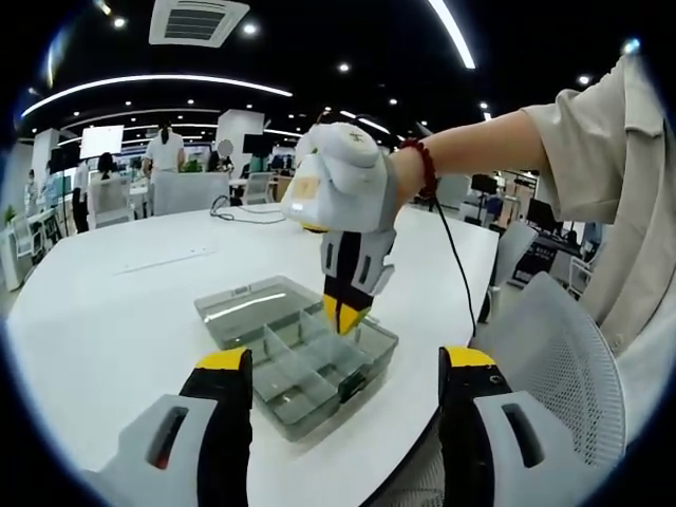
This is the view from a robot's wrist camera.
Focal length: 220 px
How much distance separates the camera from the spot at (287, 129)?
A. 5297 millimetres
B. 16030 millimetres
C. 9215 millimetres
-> A. 5297 millimetres
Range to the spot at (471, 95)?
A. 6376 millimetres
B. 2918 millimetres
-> B. 2918 millimetres
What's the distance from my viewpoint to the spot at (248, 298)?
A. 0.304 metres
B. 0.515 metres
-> A. 0.304 metres
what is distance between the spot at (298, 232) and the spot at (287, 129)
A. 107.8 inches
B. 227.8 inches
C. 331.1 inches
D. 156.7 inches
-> B. 227.8 inches
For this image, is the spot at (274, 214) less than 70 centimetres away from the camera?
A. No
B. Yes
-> A. No
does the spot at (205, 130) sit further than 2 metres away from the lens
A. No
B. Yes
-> B. Yes
